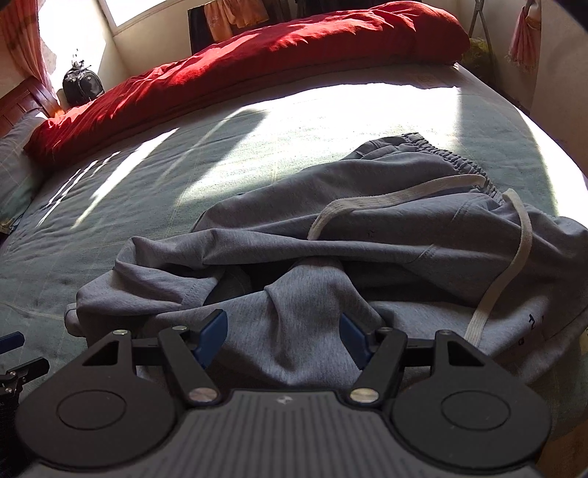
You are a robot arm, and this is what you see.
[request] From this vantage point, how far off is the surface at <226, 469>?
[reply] Maybe 3.6 centimeters.
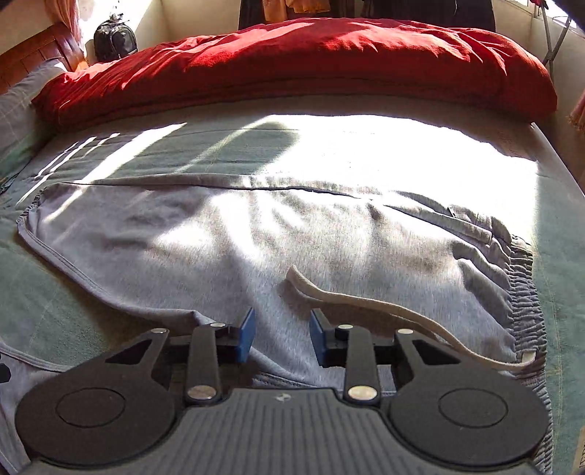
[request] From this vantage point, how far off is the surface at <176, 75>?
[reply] Maybe 54.2 centimeters.
